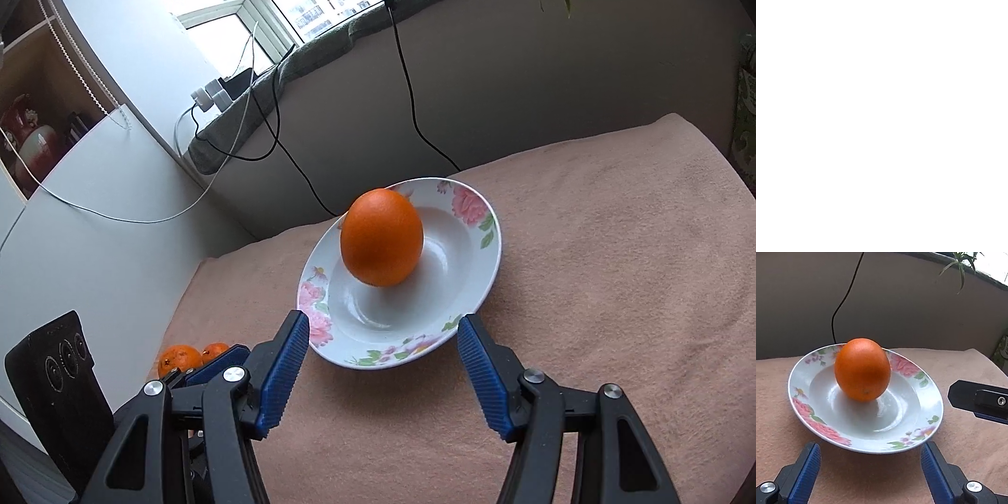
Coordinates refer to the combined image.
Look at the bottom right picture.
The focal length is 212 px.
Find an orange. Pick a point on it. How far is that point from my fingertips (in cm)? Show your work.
Where the fingertips would meet: pixel (870, 447), depth: about 13.1 cm
Orange: pixel (862, 370), depth: about 21.3 cm
Ahead = object depth - fingertip depth = 21.3 - 13.1 = 8.2 cm
Right of the fingertips: about -0.9 cm
Down from the fingertips: about -5.6 cm
Total distance = sqrt(ahead^2 + right^2 + down^2) = sqrt(8.2^2 + (-0.9)^2 + (-5.6)^2) = 10.0 cm
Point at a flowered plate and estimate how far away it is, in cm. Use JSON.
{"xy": [928, 412], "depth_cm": 23.9}
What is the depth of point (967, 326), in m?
0.615
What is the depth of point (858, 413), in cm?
24.3
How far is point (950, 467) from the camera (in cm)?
9.1
